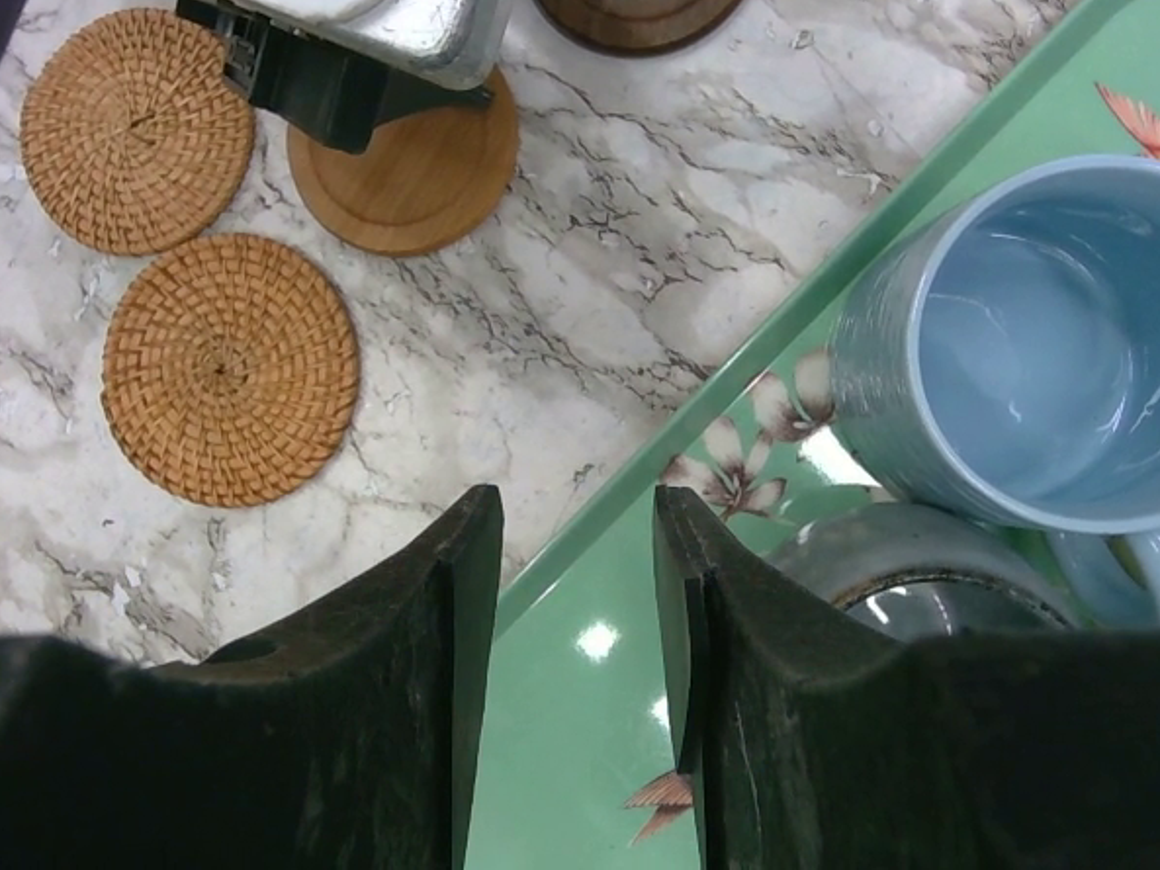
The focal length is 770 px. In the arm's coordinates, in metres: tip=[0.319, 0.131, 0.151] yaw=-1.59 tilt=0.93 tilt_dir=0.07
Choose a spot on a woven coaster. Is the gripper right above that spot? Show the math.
Woven coaster: pixel (231, 370)
Going straight down, the gripper lands at: (628, 470)
Gap right in the picture ≈ -0.157 m
Gap up in the picture ≈ 0.039 m
Picture right, in the arm's axes = (cos(yaw), sin(yaw)) = (cos(-1.59), sin(-1.59)) = (-0.019, -1.000)
Picture up, in the arm's axes = (-sin(yaw), cos(yaw)) = (1.000, -0.019)
Move = gap right × picture right + gap up × picture up = -0.157 × (-0.019, -1.000) + 0.039 × (1.000, -0.019) = (0.042, 0.156) m
Goal = tip + move = (0.319, 0.131) + (0.042, 0.156) = (0.361, 0.287) m
Length of the move = √(0.042² + 0.156²) = 0.162 m
Lined up (within 0.02 m)? 0.162 ≥ 0.02, so no
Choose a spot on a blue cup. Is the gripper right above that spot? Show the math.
Blue cup: pixel (1031, 356)
Going straight down, the gripper lands at: (628, 470)
Gap right in the picture ≈ 0.137 m
Gap up in the picture ≈ 0.038 m
Picture right, in the arm's axes = (cos(yaw), sin(yaw)) = (cos(-1.59), sin(-1.59)) = (-0.019, -1.000)
Picture up, in the arm's axes = (-sin(yaw), cos(yaw)) = (1.000, -0.019)
Move = gap right × picture right + gap up × picture up = 0.137 × (-0.019, -1.000) + 0.038 × (1.000, -0.019) = (0.035, -0.138) m
Goal = tip + move = (0.319, 0.131) + (0.035, -0.138) = (0.354, -0.007) m
Length of the move = √(0.035² + (-0.138)²) = 0.142 m
Lined up (within 0.02 m)? 0.142 ≥ 0.02, so no
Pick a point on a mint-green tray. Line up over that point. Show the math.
Mint-green tray: pixel (576, 738)
Going straight down, the gripper lands at: (628, 470)
Gap right in the picture ≈ -0.022 m
Gap up in the picture ≈ -0.099 m
Picture right, in the arm's axes = (cos(yaw), sin(yaw)) = (cos(-1.59), sin(-1.59)) = (-0.019, -1.000)
Picture up, in the arm's axes = (-sin(yaw), cos(yaw)) = (1.000, -0.019)
Move = gap right × picture right + gap up × picture up = -0.022 × (-0.019, -1.000) + (-0.099) × (1.000, -0.019) = (-0.099, 0.024) m
Goal = tip + move = (0.319, 0.131) + (-0.099, 0.024) = (0.220, 0.155) m
Length of the move = √((-0.099)² + 0.024²) = 0.102 m
Already lined up (within 0.02 m)? 0.102 ≥ 0.02, so no
